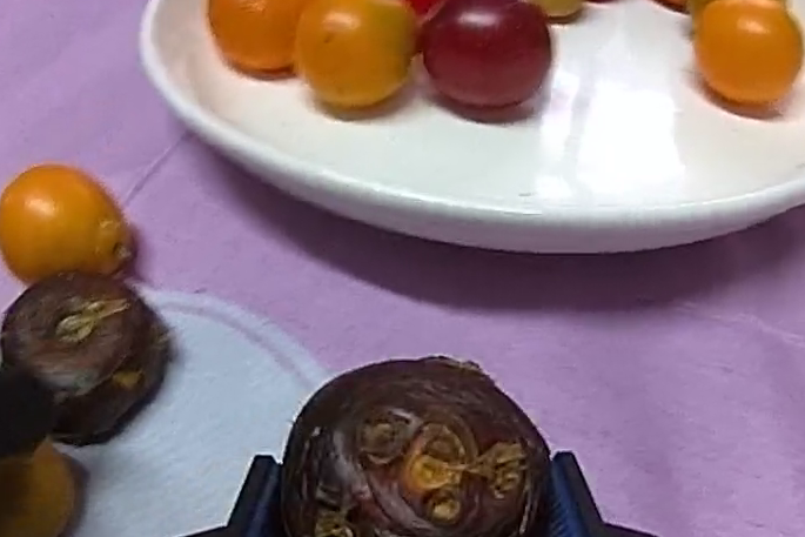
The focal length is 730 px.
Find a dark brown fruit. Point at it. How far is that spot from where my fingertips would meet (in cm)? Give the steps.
Where the fingertips would meet: at (426, 492), depth ≈ 12.9 cm
Dark brown fruit: at (413, 487), depth ≈ 10.4 cm
Forward = object depth - fingertip depth = 10.4 - 12.9 = -2.5 cm
Right of the fingertips ≈ -0.2 cm
Down from the fingertips ≈ -0.8 cm
Straight-line distance = √(forward² + right² + down²) = √((-2.5)² + (-0.2)² + (-0.8)²) = 2.6 cm
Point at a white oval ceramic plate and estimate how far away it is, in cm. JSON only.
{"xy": [621, 158], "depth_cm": 20.0}
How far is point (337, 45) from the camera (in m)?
0.196
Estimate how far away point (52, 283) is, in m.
0.160
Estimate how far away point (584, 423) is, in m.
0.152
